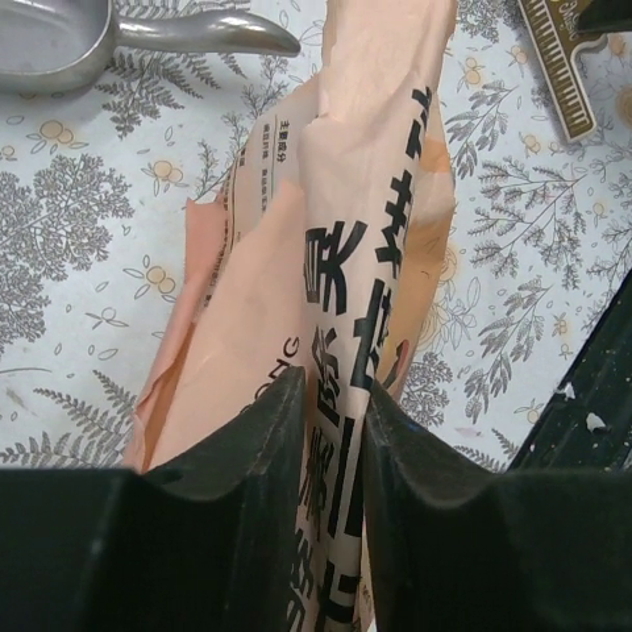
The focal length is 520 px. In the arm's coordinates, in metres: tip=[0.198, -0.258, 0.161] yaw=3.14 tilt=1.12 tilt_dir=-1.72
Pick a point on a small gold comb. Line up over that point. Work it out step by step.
Small gold comb: at (557, 59)
Spot straight below the gripper: (329, 383)
Error right in the picture: about 0.198 m
Error up in the picture: about 0.243 m
Picture right, in the arm's axes = (cos(yaw), sin(yaw)) = (cos(3.14), sin(3.14)) = (-1.000, 0.002)
Picture up, in the arm's axes = (-sin(yaw), cos(yaw)) = (-0.002, -1.000)
Move = error right * picture right + error up * picture up = 0.198 * (-1.000, 0.002) + 0.243 * (-0.002, -1.000) = (-0.198, -0.243) m
Goal = tip + move = (0.198, -0.258) + (-0.198, -0.243) = (0.000, -0.501) m
Distance to move = sqrt((-0.198)^2 + (-0.243)^2) = 0.313 m
Lined up already (within 0.02 m)? 0.313 >= 0.02, so no
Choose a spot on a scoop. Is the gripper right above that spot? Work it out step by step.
Scoop: at (45, 46)
Spot straight below the gripper: (329, 383)
Error right in the picture: about -0.125 m
Error up in the picture: about 0.193 m
Picture right, in the arm's axes = (cos(yaw), sin(yaw)) = (cos(3.14), sin(3.14)) = (-1.000, 0.002)
Picture up, in the arm's axes = (-sin(yaw), cos(yaw)) = (-0.002, -1.000)
Move = error right * picture right + error up * picture up = -0.125 * (-1.000, 0.002) + 0.193 * (-0.002, -1.000) = (0.125, -0.193) m
Goal = tip + move = (0.198, -0.258) + (0.125, -0.193) = (0.323, -0.451) m
Distance to move = sqrt(0.125^2 + (-0.193)^2) = 0.230 m
Lined up (within 0.02 m)? 0.230 >= 0.02, so no
